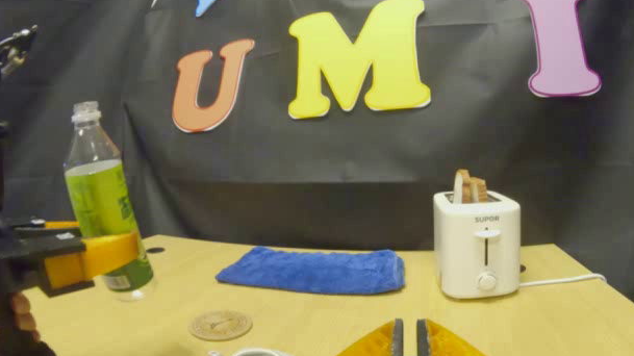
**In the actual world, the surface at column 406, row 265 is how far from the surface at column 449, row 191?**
0.198 metres

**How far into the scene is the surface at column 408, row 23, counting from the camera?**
0.679 metres

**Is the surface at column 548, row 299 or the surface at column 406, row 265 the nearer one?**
the surface at column 548, row 299

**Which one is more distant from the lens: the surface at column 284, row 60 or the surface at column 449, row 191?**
the surface at column 284, row 60

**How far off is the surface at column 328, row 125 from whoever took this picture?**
0.776 metres

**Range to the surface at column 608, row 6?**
0.406 metres

